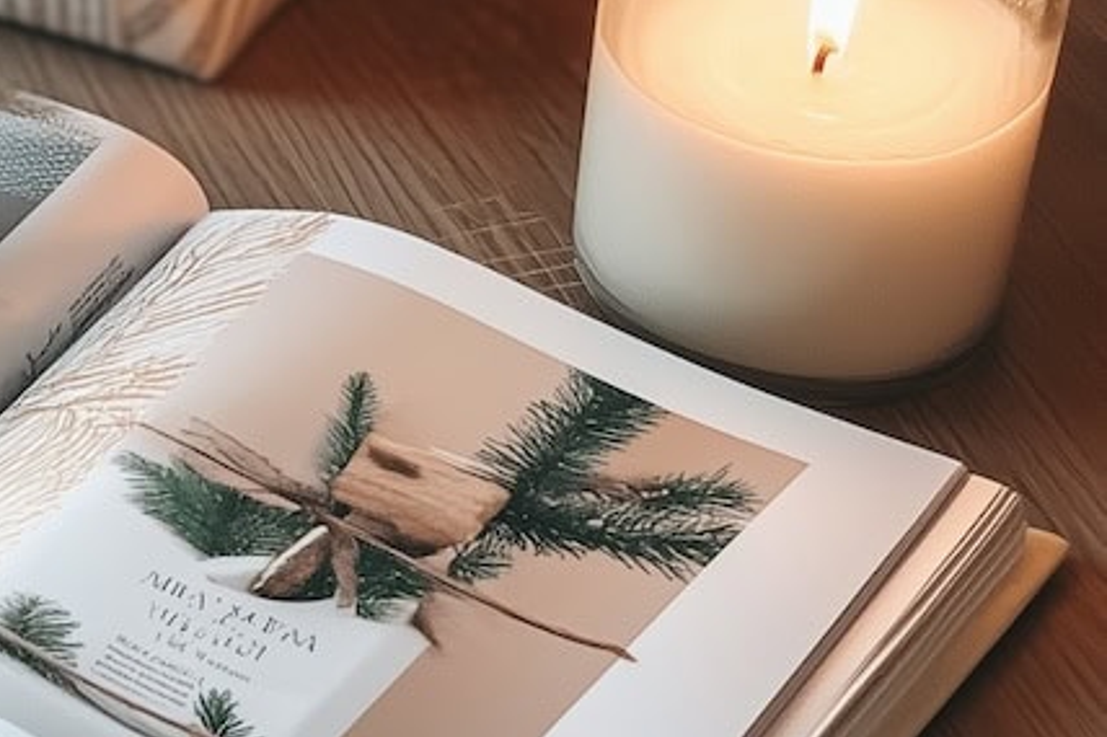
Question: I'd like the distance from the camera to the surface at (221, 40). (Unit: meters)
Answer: 0.910 m

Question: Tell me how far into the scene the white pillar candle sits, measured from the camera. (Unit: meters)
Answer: 0.762 m

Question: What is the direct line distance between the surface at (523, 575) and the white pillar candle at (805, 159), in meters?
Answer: 0.098 m

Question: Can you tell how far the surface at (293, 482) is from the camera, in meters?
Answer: 0.739 m

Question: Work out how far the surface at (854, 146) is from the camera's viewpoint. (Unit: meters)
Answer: 0.768 m

